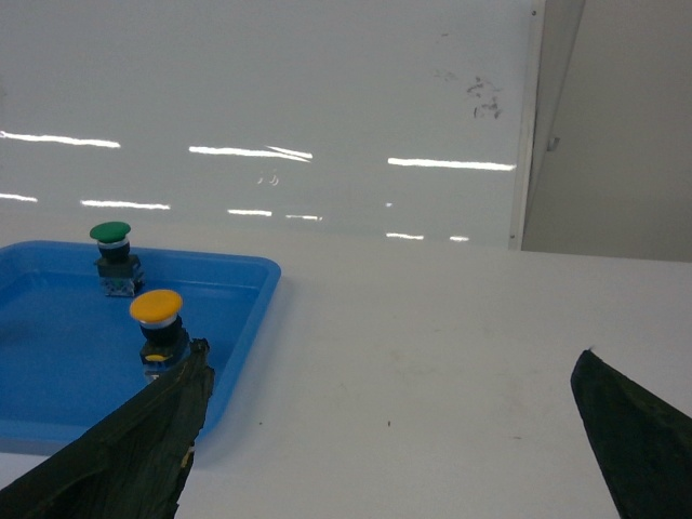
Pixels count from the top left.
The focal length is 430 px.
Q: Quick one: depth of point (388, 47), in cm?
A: 61.2 cm
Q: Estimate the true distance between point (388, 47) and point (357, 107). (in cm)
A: 9.5 cm
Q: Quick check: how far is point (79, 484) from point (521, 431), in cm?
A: 35.4 cm
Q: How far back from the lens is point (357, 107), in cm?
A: 62.5 cm
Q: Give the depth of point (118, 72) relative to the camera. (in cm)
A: 62.3 cm
